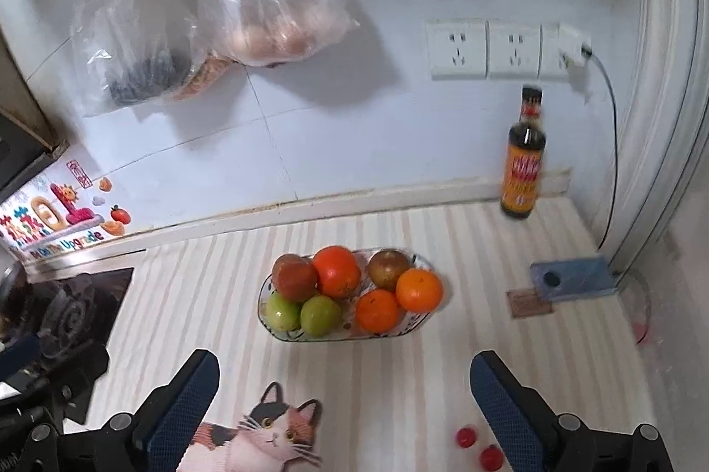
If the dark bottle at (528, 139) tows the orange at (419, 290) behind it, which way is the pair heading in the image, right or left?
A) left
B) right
B
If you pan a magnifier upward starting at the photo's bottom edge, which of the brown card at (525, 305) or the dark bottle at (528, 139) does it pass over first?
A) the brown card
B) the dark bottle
A
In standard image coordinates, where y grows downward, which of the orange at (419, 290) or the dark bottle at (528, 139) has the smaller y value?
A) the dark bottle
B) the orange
A
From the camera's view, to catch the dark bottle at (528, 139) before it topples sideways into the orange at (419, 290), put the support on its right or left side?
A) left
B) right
A
